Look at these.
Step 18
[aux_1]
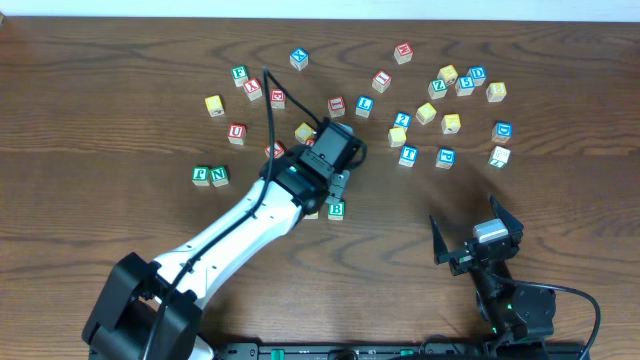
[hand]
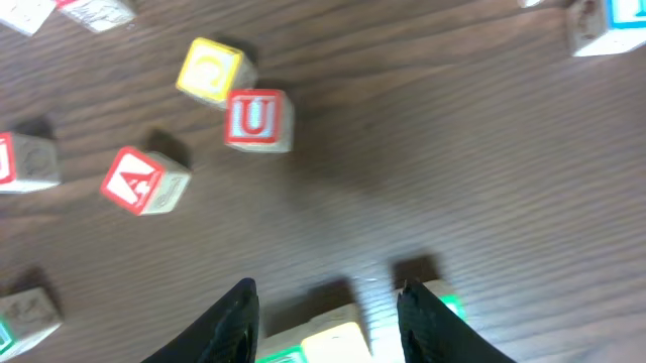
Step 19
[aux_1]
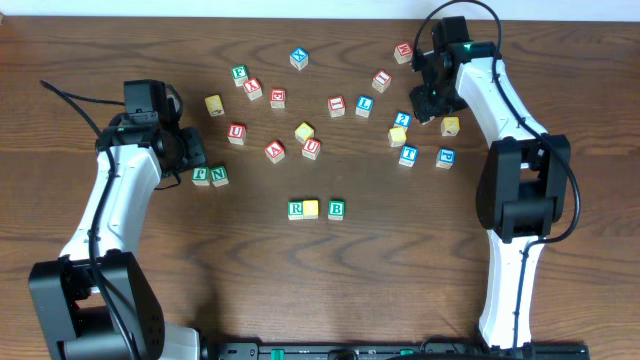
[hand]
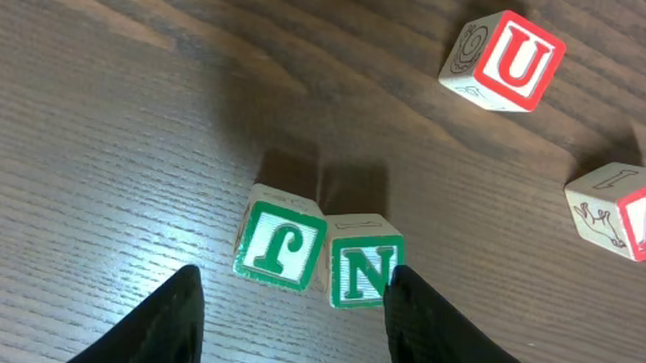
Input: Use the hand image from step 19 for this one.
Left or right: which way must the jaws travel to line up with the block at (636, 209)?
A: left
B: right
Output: B: right
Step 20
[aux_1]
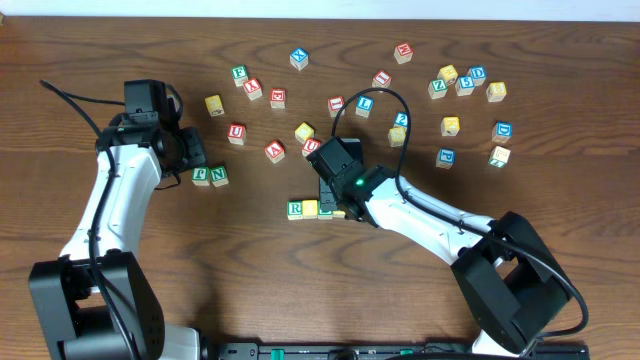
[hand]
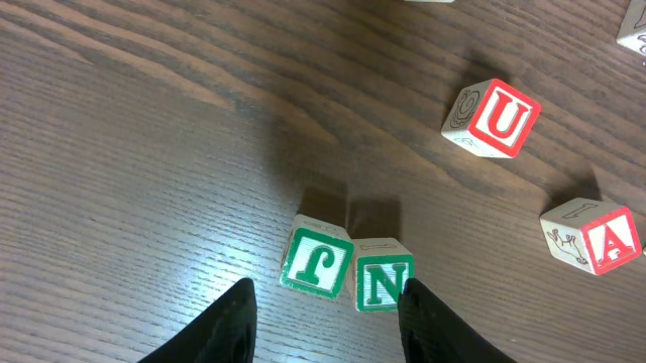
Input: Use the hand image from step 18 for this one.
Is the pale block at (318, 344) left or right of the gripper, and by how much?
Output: Left: 3 millimetres
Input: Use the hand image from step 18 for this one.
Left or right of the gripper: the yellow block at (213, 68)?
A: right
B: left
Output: B: left
